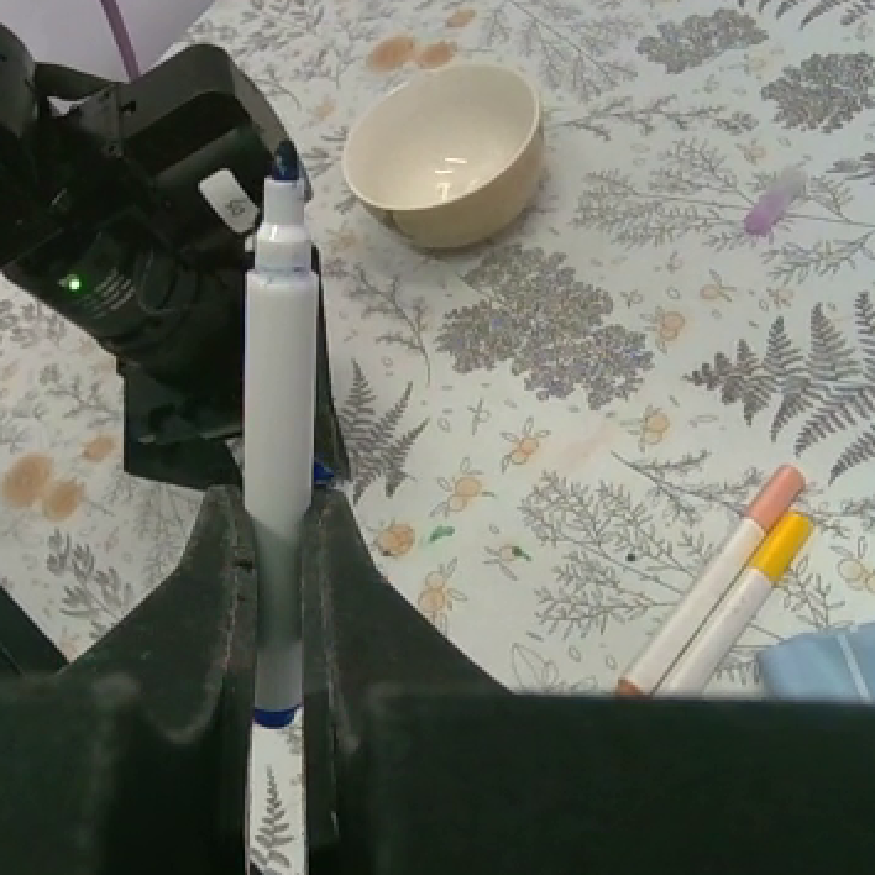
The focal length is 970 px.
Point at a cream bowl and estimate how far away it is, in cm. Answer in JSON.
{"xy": [446, 156], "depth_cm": 59.3}
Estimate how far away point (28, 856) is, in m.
0.032
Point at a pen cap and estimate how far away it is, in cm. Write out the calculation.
Position in the image: (792, 532)
Edge pixels: (763, 573), (801, 515)
Size in pixels = √((801 − 763)² + (573 − 515)²) = 69 px
Actual size ≈ 2.9 cm
Depth = focal length × actual size / size in pixels = 970 × 2.9 / 69 = 40.8 cm
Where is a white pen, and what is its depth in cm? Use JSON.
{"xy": [280, 285], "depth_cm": 11.7}
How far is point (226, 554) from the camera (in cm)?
11.4
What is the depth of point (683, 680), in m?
0.381
